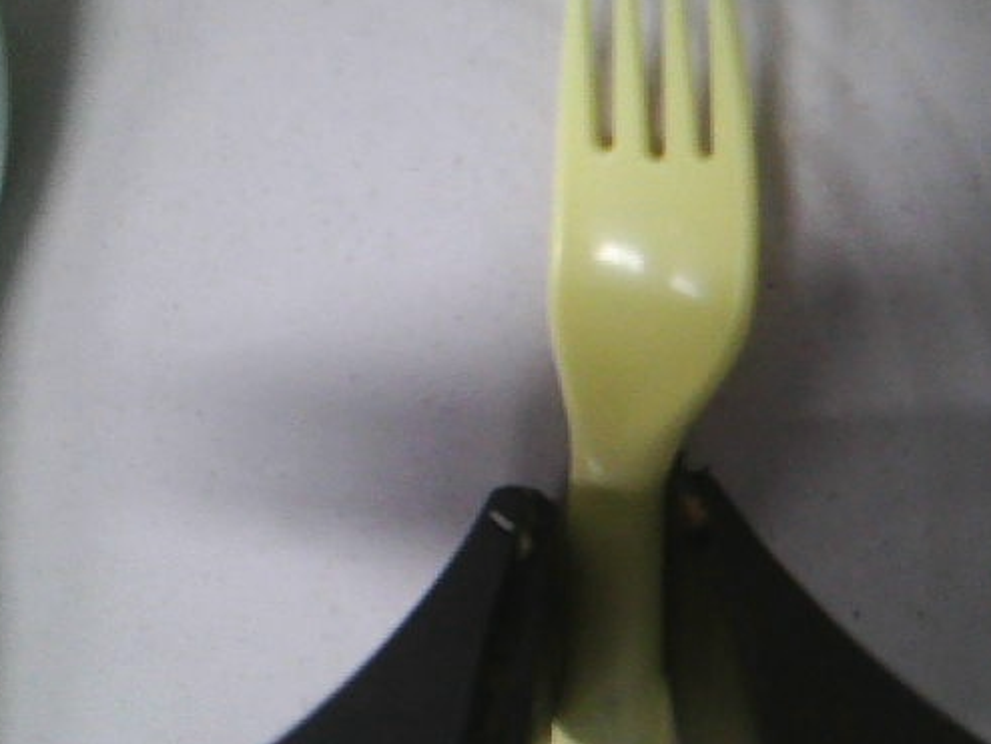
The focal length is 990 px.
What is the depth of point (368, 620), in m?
0.133
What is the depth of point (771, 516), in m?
0.121
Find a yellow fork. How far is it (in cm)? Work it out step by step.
Pixel: (656, 217)
Edges: (556, 359), (729, 367)
Size in pixels = sqrt((729 - 556)^2 + (367 - 359)^2) = 173 px
True size ≈ 1.9 cm
Depth = focal length * true size / size in pixels = 990 * 1.9 / 173 = 10.9 cm
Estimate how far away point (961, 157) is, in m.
0.111
